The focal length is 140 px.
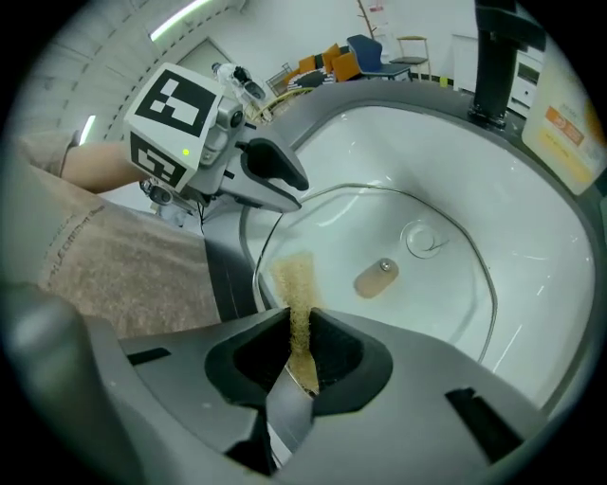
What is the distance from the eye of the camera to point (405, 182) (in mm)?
226

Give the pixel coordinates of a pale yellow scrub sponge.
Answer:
(295,284)

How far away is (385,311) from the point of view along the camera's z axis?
0.584 ft

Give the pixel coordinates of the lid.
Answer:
[446,284]

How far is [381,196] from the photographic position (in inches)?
9.79

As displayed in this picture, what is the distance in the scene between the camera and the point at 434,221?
0.642 ft

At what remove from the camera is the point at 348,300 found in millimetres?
201

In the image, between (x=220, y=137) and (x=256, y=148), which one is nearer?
(x=220, y=137)

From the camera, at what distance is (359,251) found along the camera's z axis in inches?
9.05

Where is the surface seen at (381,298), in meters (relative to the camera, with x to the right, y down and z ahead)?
(0.116, 0.088, 0.187)

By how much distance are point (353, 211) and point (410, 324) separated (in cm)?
20.4

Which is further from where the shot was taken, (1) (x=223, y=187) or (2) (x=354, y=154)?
(2) (x=354, y=154)

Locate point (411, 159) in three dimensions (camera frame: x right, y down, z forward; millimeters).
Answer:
(186, -138, 194)

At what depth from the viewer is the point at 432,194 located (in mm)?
198

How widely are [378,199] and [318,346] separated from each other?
25.9 cm

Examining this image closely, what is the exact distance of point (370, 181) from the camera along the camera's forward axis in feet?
0.817

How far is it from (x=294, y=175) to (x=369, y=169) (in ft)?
0.504

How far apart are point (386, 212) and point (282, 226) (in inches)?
7.56

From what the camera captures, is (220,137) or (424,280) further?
(424,280)
